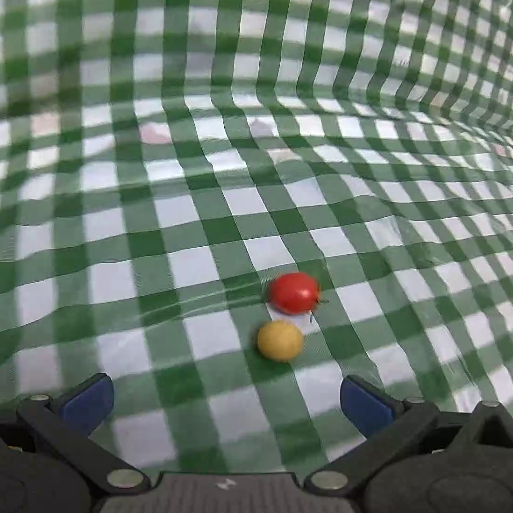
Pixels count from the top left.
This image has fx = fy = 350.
What's the yellow fruit seen at 278,339's width?
A. 58 mm
B. 8 mm
C. 16 mm
D. 30 mm
-> D
I want to know how far the green checked cloth is from the camera.
A. 117 mm
B. 298 mm
C. 477 mm
D. 187 mm
-> B
Distance of the yellow fruit seen at 278,339 from the lens?
A. 564 mm
B. 904 mm
C. 352 mm
D. 220 mm
-> D
How far is the red fruit seen at 294,292 from where the picture was taken?
A. 238 mm
B. 344 mm
-> A
